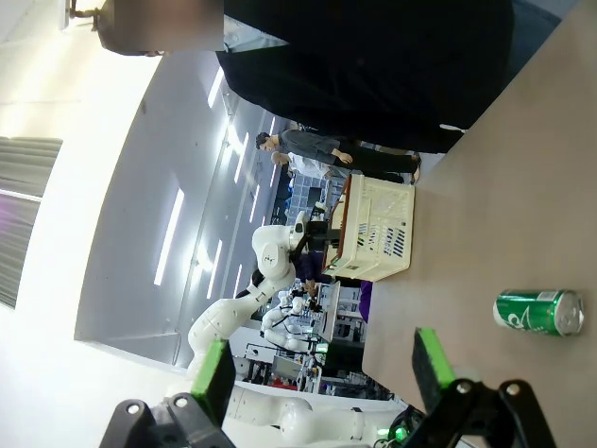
Prompt: If you measured from the camera, how much farther would the green can at (538,312) be than the surface at (438,373)?
Response: About 0.18 m.

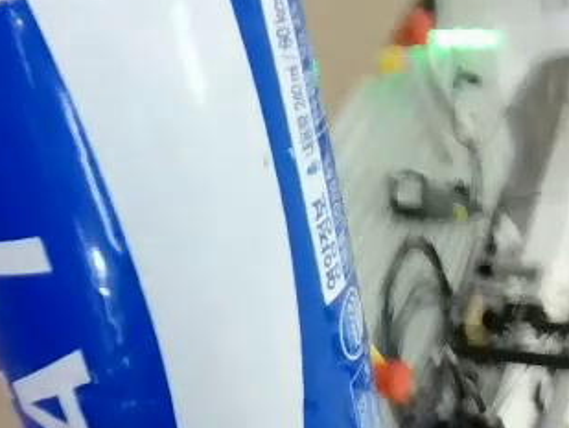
Prompt: If you measured from the camera, how much farther would the surface at (507,408) be than the blue can at (161,345)?
Response: About 0.83 m.

